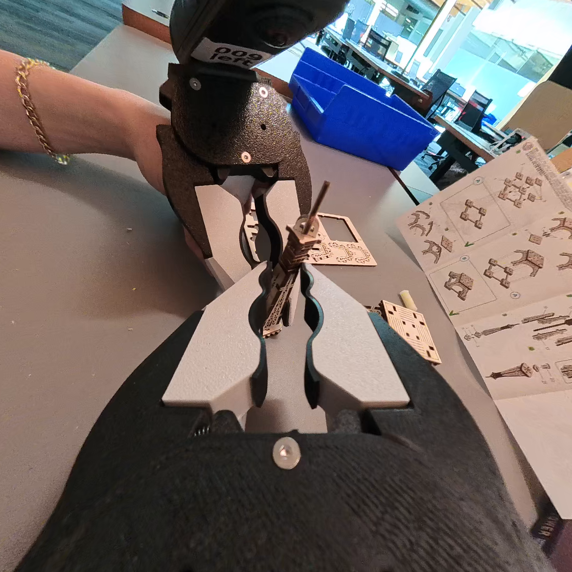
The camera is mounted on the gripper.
Distance between the point at (70, 241) and the point at (248, 403) please
Answer in centimeters.
Answer: 18.3 centimeters
What distance is the point at (248, 403) from the camera at in centimeters?
Answer: 7.5 centimeters
Who's closer to the camera, the point at (461, 278) or the point at (70, 241)?
Answer: the point at (70, 241)
